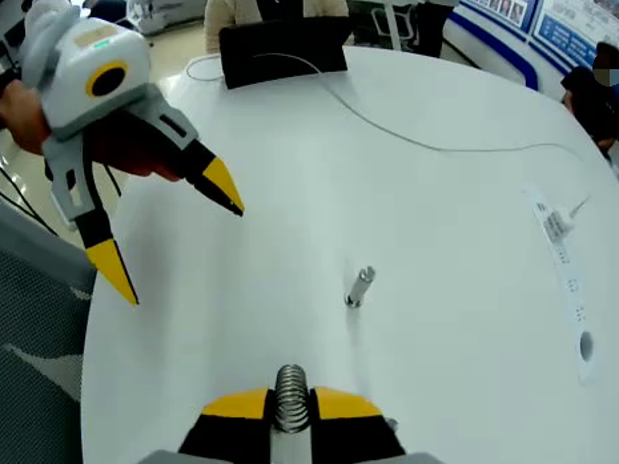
Find the depth of the surface at (372, 153).
about 33.9 cm
What is the distance between the surface at (509, 156) and the surface at (445, 446), measured point to point?
about 42.5 cm
What depth would a depth sensor at the camera report for the laptop located at (281, 48)?
about 40.1 cm
Find the distance between the surface at (68, 310) and the camera.
about 21.5 cm
